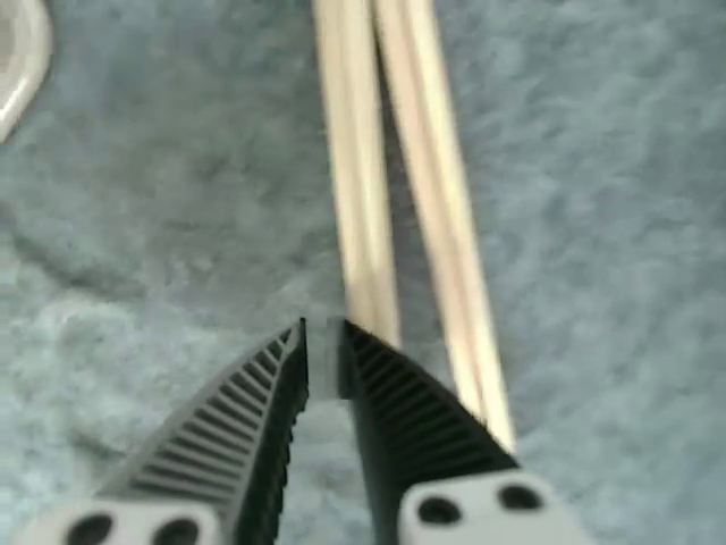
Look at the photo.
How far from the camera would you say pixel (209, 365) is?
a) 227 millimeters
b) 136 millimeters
b
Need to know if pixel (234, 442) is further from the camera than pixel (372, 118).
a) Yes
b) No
b
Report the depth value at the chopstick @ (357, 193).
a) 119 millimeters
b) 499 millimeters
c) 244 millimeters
a
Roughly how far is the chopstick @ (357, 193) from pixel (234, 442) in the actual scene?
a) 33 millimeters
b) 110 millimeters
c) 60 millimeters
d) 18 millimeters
c
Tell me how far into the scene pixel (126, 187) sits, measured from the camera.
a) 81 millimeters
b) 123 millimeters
b
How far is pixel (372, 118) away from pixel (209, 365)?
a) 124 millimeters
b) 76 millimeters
b
